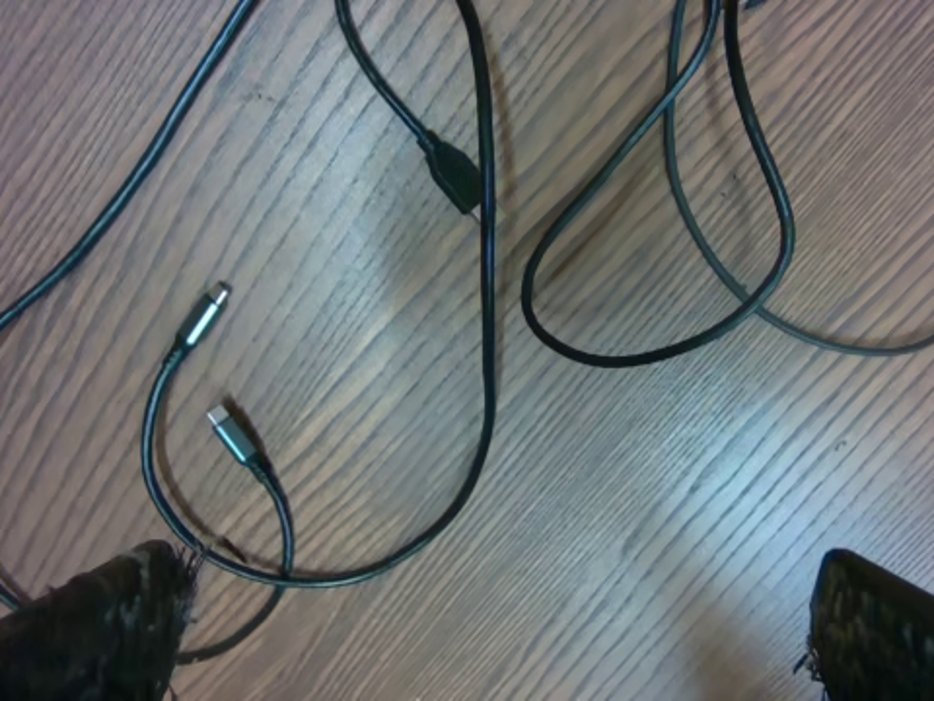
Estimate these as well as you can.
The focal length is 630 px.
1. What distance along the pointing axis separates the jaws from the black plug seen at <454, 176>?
199 mm.
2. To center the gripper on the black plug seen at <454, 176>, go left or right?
Left.
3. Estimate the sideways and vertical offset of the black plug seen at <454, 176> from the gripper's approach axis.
Left 25 mm; up 26 mm.
